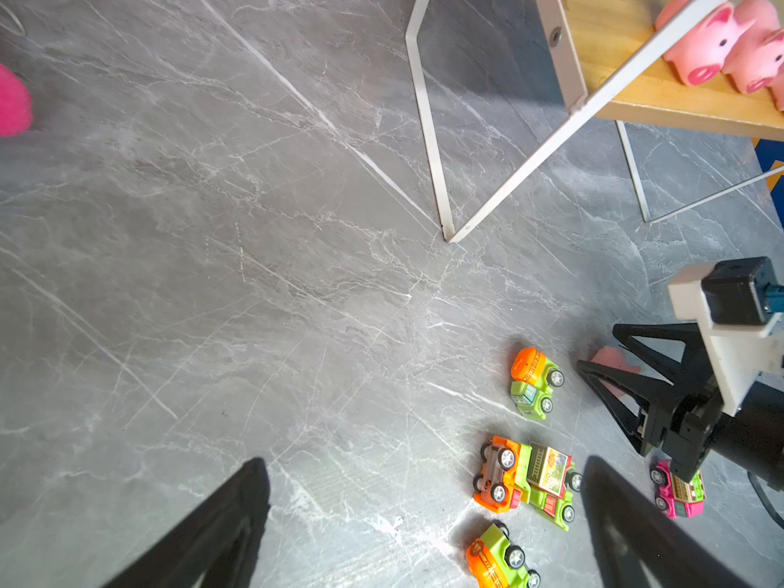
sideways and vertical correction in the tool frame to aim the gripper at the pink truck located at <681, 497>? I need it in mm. right by 233 millimeters, down by 208 millimeters
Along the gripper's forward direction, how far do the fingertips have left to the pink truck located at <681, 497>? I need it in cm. 12.6 centimeters
